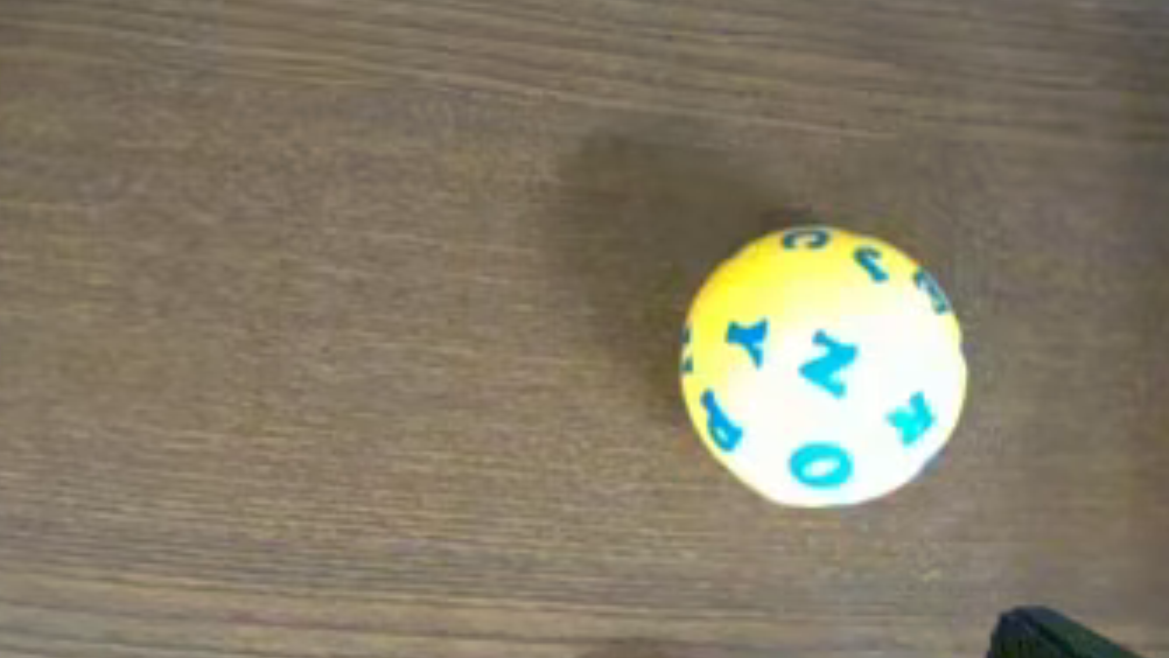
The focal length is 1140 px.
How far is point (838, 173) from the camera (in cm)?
32.3
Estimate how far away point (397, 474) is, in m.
0.302
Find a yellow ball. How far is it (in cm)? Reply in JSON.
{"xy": [824, 372], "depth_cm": 24.5}
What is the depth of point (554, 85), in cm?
32.8
